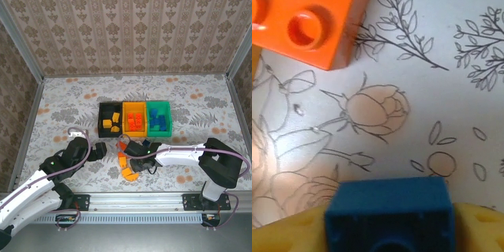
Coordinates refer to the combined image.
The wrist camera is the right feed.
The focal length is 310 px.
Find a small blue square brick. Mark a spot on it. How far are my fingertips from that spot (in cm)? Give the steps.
Where the fingertips would meet: pixel (394, 218), depth ≈ 9.3 cm
Small blue square brick: pixel (388, 219), depth ≈ 7.6 cm
Forward = object depth - fingertip depth = 7.6 - 9.3 = -1.7 cm
Right of the fingertips ≈ -0.2 cm
Down from the fingertips ≈ -0.6 cm
Straight-line distance = √(forward² + right² + down²) = √((-1.7)² + (-0.2)² + (-0.6)²) = 1.8 cm
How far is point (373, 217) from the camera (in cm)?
7.6
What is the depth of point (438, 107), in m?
0.094
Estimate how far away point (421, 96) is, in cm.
9.4
